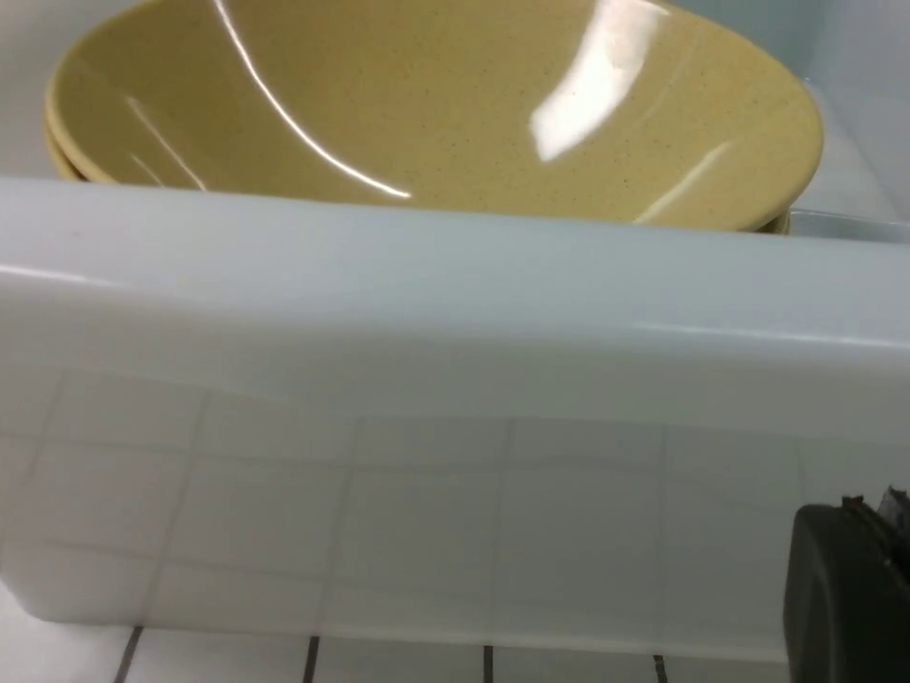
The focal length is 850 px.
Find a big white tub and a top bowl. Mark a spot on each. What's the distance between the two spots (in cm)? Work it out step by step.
Big white tub: at (546, 491), depth: about 16.7 cm
Top bowl: at (597, 110), depth: about 33.9 cm
Difference across the image: about 12.5 cm
Depth difference = 33.9 - 16.7 = 17.2 cm
Distance = sqrt(difference across the image^2 + depth difference^2) = sqrt(12.5^2 + 17.2^2) = 21.3 cm
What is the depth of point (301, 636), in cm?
23.0
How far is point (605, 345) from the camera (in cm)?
11.2
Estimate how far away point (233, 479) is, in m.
0.169
